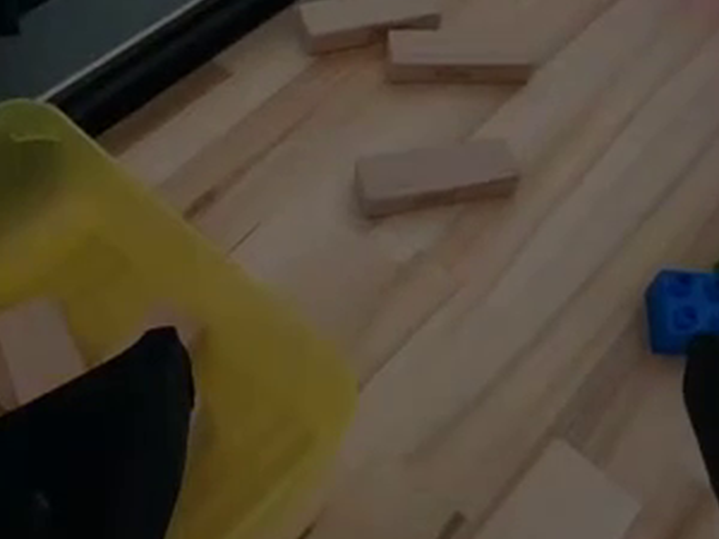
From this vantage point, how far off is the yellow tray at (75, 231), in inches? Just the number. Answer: 13.7
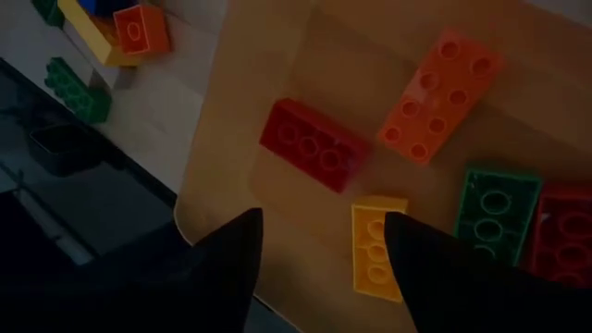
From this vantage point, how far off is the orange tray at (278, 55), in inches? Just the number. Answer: 8.0
